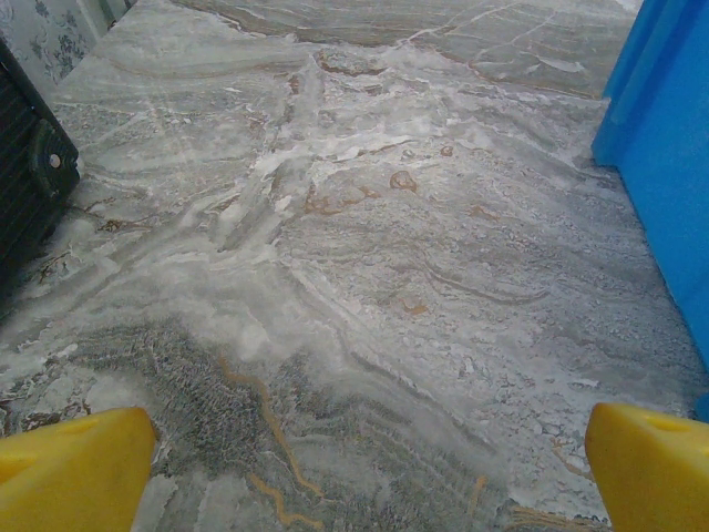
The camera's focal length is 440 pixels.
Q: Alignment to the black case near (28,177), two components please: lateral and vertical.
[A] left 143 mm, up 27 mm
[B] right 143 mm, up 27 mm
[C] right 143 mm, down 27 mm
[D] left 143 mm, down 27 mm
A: [A] left 143 mm, up 27 mm
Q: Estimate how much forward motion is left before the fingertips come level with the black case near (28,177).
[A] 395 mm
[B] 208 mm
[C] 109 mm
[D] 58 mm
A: [C] 109 mm
